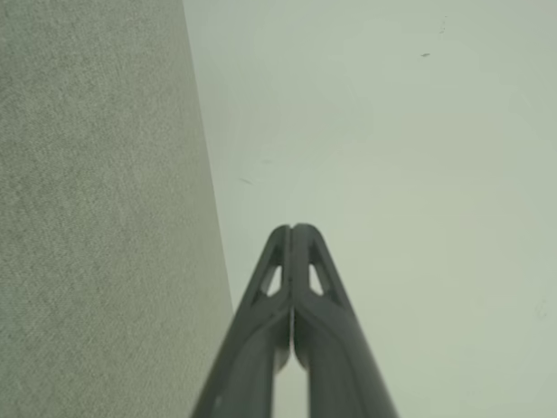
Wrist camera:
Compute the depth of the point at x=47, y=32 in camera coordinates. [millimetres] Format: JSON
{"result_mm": 223}
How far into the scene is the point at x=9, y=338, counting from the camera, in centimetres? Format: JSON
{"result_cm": 18.8}
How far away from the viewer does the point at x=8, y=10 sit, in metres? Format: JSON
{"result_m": 0.194}
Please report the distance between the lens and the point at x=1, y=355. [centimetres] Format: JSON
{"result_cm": 18.3}
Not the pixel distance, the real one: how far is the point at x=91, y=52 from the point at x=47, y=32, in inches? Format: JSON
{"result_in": 1.3}
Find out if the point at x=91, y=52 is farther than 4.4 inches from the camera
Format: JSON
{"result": true}
